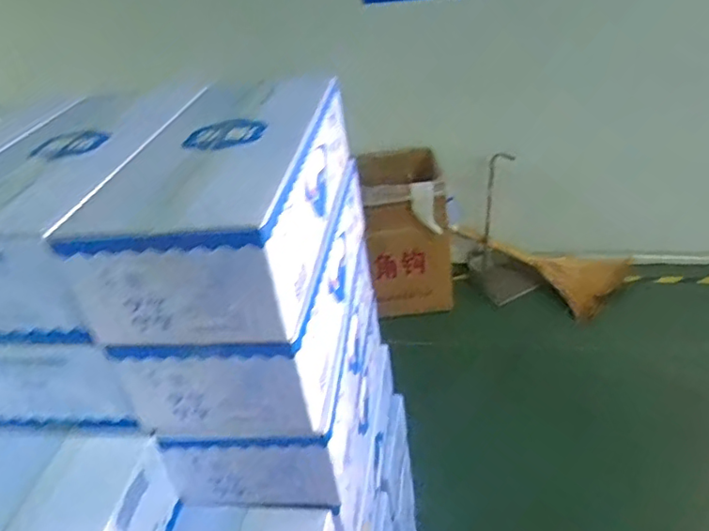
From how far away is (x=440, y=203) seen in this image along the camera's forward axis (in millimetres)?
2316

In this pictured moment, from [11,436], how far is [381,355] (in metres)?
0.580

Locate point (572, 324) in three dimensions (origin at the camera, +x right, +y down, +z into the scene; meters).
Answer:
(0.965, 0.259, 2.525)

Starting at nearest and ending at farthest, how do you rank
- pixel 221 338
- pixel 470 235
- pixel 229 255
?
pixel 229 255 → pixel 221 338 → pixel 470 235

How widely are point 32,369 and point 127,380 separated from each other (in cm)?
10.0

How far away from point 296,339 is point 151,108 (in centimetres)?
41.0

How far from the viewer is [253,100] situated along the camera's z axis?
0.711 m

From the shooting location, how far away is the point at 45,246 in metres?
0.490

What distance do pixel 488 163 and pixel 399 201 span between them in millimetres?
586

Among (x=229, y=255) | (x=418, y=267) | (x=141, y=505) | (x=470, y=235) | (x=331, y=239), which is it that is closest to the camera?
(x=229, y=255)

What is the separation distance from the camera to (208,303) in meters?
0.500

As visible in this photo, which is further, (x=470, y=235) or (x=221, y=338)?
(x=470, y=235)

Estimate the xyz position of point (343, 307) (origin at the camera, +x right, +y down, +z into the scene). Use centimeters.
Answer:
(-1.4, 5.3, 72.9)

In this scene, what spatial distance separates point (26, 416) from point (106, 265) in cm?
25.6

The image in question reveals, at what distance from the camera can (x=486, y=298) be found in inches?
100.52

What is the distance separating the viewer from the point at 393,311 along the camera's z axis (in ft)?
8.588

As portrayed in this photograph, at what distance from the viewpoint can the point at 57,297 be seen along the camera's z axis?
51.5 cm

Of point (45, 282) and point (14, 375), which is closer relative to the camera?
point (45, 282)

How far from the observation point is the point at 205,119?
0.679 metres

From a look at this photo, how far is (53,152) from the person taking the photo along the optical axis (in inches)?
26.25

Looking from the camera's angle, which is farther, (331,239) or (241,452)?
(331,239)

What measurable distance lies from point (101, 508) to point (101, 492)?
1.6cm

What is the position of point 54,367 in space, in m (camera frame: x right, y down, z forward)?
(-0.294, 0.100, 0.577)
